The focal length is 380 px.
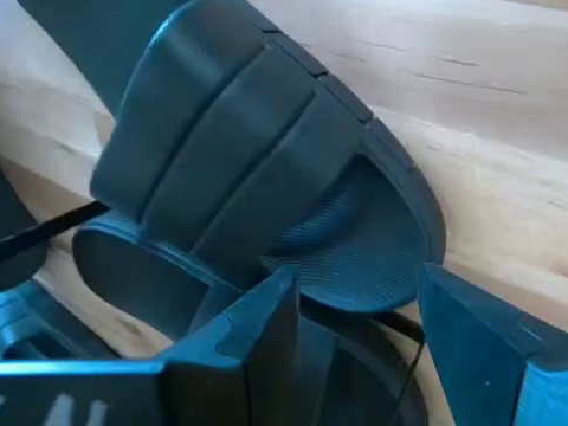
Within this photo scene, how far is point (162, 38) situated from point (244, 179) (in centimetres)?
5.3

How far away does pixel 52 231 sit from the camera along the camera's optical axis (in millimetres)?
279

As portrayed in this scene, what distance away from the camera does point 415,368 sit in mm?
209

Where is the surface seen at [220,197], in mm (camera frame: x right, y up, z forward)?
(-24, 6, 150)

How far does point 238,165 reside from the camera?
142mm

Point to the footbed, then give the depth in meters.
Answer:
(354, 260), 0.164 meters

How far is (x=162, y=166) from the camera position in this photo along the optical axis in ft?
0.495

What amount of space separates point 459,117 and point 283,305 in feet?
0.342

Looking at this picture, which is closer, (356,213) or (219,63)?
(219,63)

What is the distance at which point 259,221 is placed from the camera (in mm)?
152

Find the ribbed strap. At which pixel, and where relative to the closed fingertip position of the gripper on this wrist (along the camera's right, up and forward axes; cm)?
[213,130], offset (-4.7, 4.8, 3.2)

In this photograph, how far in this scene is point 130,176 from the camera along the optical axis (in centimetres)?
15.6

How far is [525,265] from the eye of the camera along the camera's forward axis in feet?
0.492

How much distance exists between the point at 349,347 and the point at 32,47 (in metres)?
0.275

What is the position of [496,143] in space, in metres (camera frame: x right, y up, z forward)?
(0.079, 0.026, 0.135)

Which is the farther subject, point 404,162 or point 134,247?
point 134,247

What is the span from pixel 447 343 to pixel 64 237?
0.387 m

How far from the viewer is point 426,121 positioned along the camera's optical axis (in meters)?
0.146

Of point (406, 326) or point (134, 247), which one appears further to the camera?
point (134, 247)
